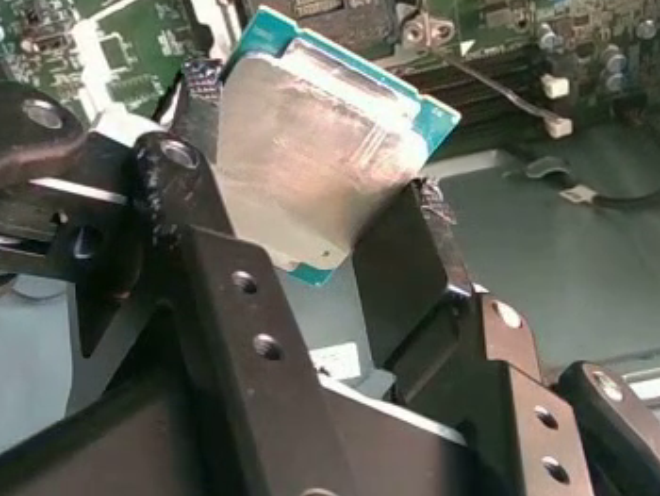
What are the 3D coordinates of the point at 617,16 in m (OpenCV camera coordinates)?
(0.117, -0.095, 0.314)

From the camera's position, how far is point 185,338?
81 millimetres

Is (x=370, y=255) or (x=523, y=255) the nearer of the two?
(x=370, y=255)

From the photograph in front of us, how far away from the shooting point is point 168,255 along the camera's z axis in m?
0.090

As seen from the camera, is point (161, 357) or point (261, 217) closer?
point (161, 357)

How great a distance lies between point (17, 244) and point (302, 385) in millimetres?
48

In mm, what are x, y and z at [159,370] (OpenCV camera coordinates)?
(-18, 13, 79)

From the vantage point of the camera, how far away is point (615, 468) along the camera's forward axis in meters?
0.108

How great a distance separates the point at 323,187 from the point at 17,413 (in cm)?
19.7

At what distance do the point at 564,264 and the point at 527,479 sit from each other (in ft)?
0.724

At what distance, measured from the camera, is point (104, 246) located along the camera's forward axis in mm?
107

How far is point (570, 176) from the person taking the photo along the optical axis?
1.075ft

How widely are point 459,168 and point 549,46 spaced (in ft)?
0.224

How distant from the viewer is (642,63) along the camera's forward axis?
0.328 metres

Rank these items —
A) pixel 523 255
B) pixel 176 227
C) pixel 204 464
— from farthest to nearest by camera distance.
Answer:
pixel 523 255
pixel 176 227
pixel 204 464

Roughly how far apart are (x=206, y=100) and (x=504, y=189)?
0.228 m

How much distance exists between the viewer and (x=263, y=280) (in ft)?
0.294

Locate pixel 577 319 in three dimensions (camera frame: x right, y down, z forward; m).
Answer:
(0.086, 0.025, 0.272)

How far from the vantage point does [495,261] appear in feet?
0.993

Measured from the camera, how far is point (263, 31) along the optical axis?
0.432ft

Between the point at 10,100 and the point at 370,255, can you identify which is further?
the point at 370,255

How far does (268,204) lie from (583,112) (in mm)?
233

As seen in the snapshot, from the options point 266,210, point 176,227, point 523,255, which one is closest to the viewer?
point 176,227
